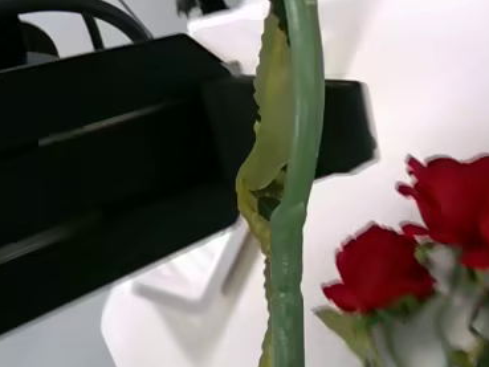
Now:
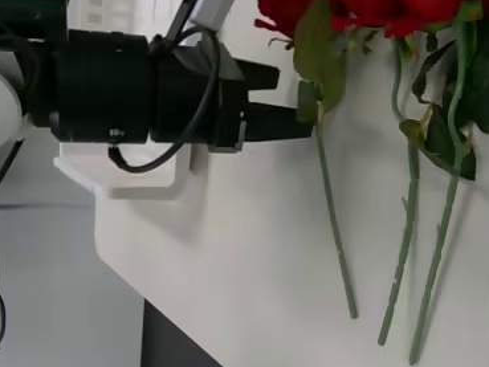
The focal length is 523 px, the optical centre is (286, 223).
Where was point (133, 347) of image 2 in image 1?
out of view
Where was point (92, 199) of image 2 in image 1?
hidden
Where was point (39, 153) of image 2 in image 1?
hidden
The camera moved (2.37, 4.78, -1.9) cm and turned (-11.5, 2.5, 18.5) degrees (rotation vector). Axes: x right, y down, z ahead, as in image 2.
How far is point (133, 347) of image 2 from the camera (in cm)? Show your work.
Match in image 1: out of view, so can't triangulate
Depth by eye ≈ 277.8 cm
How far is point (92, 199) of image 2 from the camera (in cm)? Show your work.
Match in image 1: hidden, so can't triangulate
Depth by eye ≈ 243.0 cm
